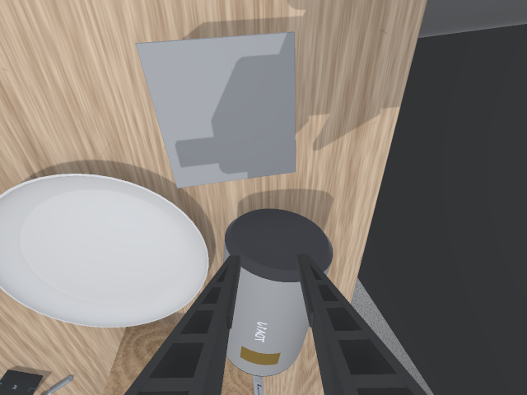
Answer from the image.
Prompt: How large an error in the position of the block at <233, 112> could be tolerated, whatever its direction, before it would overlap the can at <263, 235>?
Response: 4.7 centimeters

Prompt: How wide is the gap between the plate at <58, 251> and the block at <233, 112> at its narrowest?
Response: 3.3 centimeters

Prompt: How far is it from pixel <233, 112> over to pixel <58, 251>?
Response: 17.8 centimeters

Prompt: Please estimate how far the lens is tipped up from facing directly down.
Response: 31°

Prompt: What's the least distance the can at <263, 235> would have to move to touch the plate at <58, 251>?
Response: 1.5 centimeters

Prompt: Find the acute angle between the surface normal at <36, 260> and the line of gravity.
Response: 0°

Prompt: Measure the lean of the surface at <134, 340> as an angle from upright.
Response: 0°

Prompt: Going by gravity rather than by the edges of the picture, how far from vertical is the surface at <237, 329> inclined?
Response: 45°

